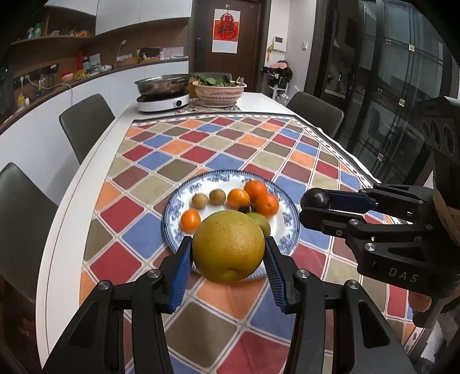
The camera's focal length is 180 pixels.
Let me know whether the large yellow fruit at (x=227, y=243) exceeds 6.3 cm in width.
No.
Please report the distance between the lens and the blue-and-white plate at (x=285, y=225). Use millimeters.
272 mm.
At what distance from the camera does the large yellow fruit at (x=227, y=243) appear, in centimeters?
9.9 cm.
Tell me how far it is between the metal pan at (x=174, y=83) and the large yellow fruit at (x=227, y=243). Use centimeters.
71.0 cm.
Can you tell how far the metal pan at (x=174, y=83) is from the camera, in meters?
0.583 m.
